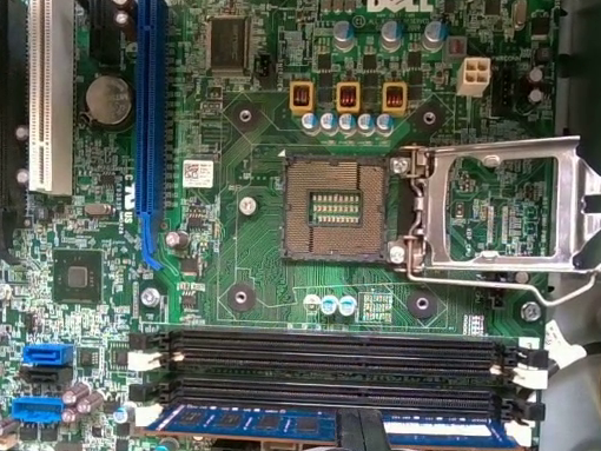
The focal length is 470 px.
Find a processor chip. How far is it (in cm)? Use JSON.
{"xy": [334, 213], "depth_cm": 19.1}
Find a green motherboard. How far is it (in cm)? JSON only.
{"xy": [295, 93], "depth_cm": 18.7}
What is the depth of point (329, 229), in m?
0.191
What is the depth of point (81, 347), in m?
0.202
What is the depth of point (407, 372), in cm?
18.8
